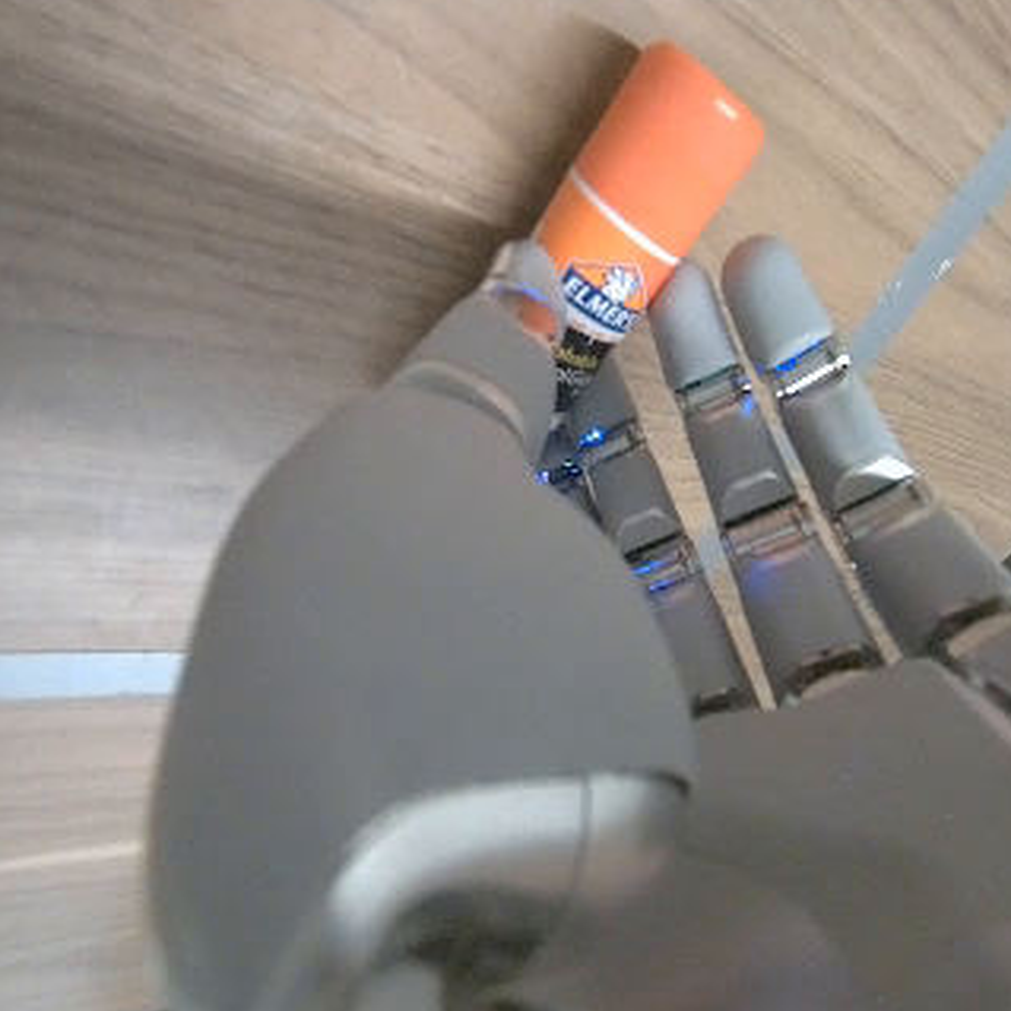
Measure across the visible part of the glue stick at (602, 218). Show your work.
Physical size ~ 2.5 cm
Edge pixels: (558, 187), (672, 268)
Size in pixels = sqrt((672 - 558)**2 + (268 - 187)**2) = 140 px
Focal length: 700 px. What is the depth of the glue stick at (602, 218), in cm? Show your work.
Depth = focal length * physical size / size in pixels = 700 * 2.5 / 140 = 12.5 cm
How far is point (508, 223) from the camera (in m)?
0.156
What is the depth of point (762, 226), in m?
0.182
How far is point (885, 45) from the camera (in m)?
0.162
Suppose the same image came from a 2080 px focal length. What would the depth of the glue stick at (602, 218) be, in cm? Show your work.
Depth = focal length * physical size / size in pixels = 2080 * 2.5 / 140 = 37.1 cm
